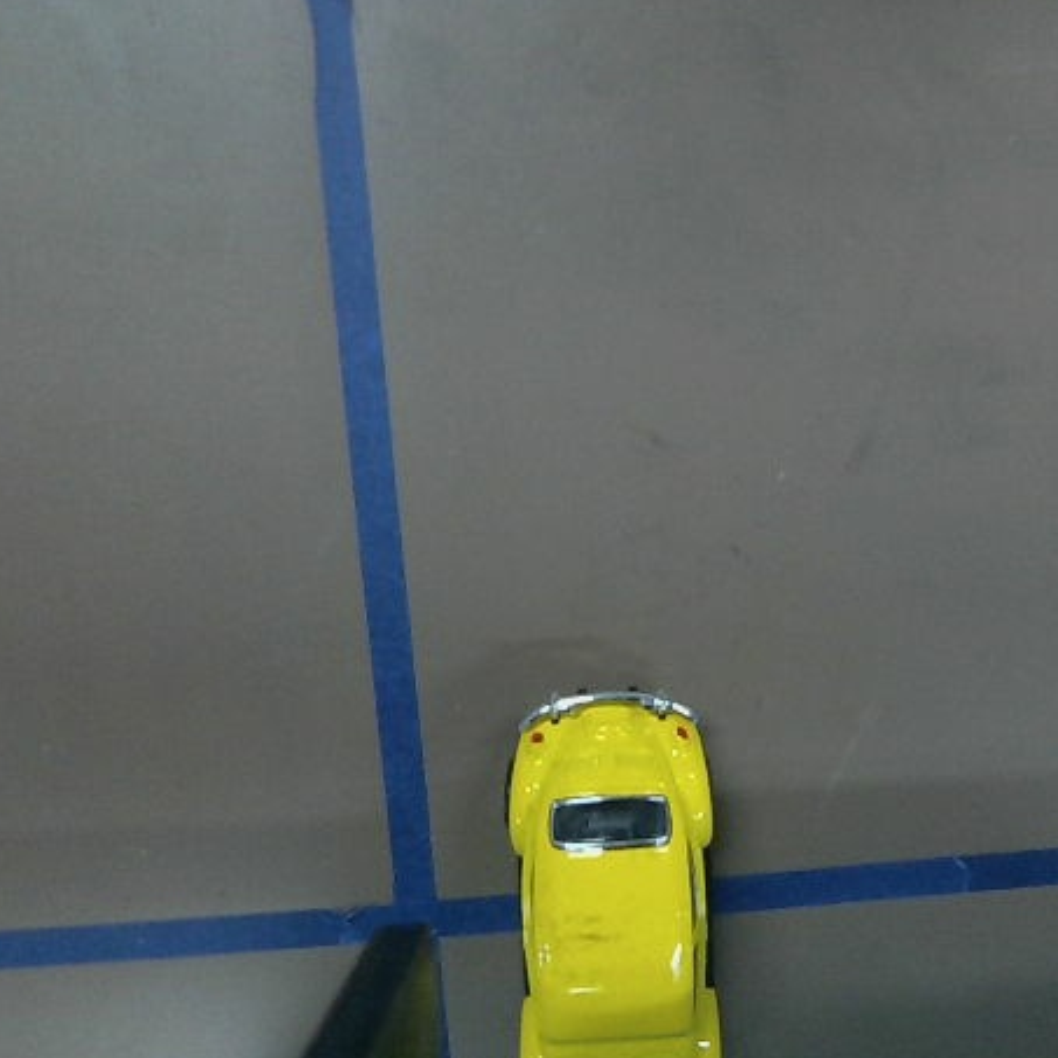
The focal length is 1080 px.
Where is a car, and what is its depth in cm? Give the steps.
Location: (608, 783)
Opposite edges: (522, 906), (707, 899)
Size in the image = √((707 − 522)² + (906 − 899)²) = 185 px
Physical size ≈ 4.1 cm
Depth = focal length × physical size / size in the image = 1080 × 4.1 / 185 = 23.9 cm
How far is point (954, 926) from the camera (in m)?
0.28
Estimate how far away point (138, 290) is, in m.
0.24
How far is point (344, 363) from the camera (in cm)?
25.0
